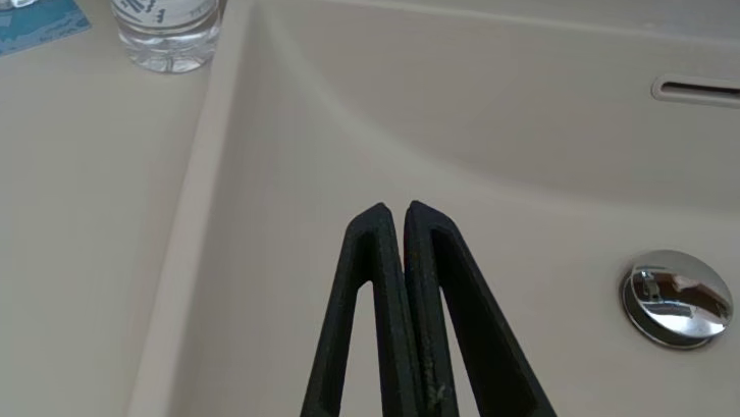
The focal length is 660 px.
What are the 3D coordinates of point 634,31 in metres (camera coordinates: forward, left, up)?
(0.422, -0.162, 0.109)

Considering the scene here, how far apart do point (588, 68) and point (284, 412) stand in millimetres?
285

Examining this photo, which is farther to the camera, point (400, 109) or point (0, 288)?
point (400, 109)

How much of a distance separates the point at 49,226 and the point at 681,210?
0.42m

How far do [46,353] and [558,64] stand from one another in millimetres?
343

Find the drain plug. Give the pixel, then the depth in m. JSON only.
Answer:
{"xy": [677, 298], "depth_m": 0.434}

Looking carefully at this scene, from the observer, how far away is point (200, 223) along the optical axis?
0.28m

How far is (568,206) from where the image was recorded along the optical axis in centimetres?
48.5

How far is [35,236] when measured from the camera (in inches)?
13.53

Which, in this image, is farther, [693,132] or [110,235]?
[693,132]

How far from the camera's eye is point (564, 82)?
0.44 meters

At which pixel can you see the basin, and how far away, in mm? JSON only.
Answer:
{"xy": [501, 134], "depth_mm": 461}

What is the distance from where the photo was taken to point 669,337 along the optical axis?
422mm

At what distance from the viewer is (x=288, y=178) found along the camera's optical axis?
0.40 metres

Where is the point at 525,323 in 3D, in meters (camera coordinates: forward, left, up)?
(0.421, -0.098, -0.074)

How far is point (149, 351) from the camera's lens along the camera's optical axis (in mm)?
245

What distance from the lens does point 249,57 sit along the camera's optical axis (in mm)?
381

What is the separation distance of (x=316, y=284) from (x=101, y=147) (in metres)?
0.15

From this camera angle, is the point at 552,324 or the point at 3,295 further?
the point at 552,324
